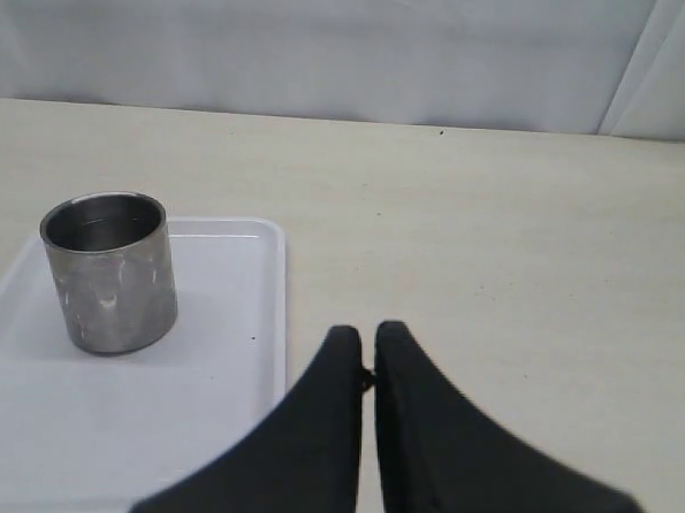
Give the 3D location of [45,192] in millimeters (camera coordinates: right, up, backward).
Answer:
(-274, 59, -527)

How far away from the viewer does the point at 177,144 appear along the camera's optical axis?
63.0 centimetres

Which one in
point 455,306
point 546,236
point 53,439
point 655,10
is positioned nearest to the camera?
point 53,439

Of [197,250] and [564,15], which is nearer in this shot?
[197,250]

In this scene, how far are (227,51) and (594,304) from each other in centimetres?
49.6

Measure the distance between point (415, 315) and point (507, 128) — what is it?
0.39m

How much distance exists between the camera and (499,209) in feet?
1.83

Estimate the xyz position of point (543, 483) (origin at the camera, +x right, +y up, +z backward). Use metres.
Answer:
(0.022, -0.025, -0.065)

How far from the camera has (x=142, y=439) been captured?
0.32 m

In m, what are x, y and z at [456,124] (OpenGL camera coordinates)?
(0.145, 0.168, -0.717)

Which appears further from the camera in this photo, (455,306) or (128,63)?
(128,63)

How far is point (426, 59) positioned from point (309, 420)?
2.123ft

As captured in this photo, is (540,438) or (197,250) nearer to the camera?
(540,438)

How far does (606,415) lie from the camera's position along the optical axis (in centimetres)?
36.0

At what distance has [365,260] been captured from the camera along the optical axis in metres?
0.47

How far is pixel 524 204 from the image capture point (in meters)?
0.57

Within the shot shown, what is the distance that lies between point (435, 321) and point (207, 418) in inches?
6.87

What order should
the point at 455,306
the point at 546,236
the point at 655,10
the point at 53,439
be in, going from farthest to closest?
the point at 655,10 → the point at 546,236 → the point at 455,306 → the point at 53,439

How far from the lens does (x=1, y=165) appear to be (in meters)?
0.56

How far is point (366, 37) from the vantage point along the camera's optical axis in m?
0.66

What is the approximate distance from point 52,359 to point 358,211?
0.932ft

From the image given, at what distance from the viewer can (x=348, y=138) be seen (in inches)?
26.45

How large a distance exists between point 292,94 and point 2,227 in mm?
361
